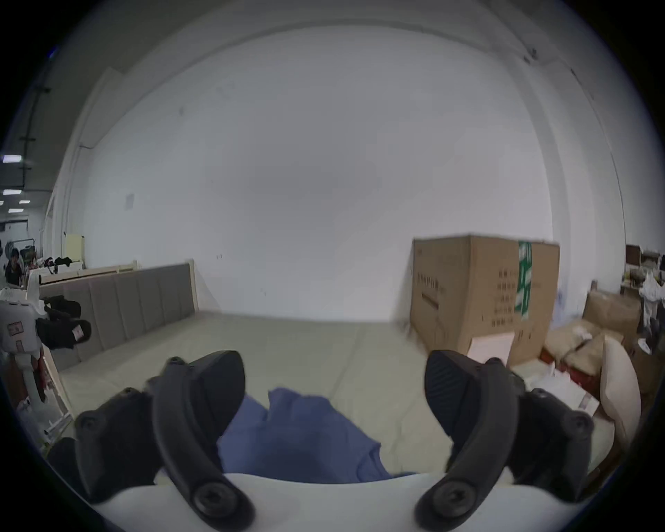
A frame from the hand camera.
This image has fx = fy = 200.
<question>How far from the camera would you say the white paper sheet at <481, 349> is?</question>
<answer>51.4 centimeters</answer>
